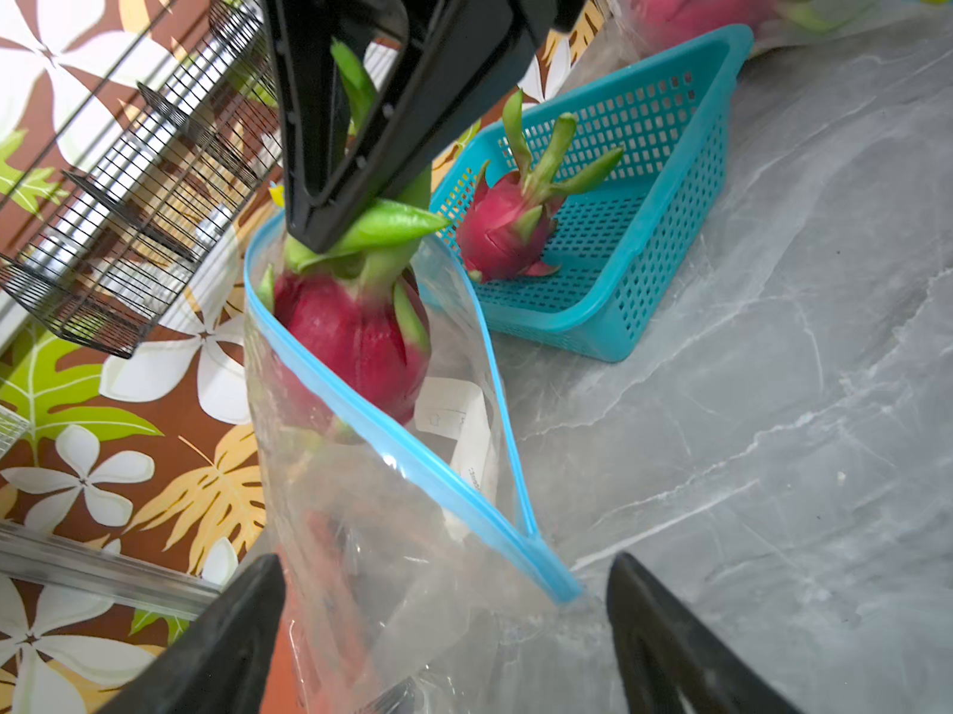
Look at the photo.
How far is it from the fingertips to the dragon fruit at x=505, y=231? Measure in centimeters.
roughly 36.7 centimeters

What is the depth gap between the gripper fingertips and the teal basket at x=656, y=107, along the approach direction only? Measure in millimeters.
roughly 367 millimeters

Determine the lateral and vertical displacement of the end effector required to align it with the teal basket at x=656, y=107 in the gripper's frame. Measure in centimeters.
right by 20.0 centimeters and up by 11.1 centimeters

